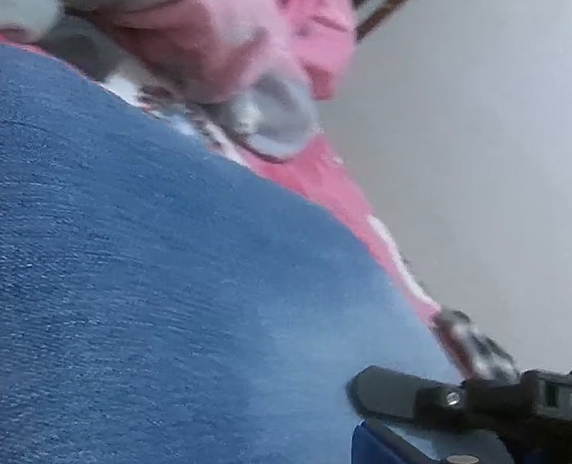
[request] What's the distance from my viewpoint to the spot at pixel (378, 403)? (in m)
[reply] ~0.176 m
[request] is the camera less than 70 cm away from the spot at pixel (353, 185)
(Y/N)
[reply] N
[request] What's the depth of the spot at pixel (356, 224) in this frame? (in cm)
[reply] ~92.4 cm
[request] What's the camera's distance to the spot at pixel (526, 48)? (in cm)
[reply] ~191.9 cm
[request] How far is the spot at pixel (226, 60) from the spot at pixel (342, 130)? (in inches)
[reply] ~66.9 in
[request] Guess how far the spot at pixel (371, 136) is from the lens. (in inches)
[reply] ~85.8 in
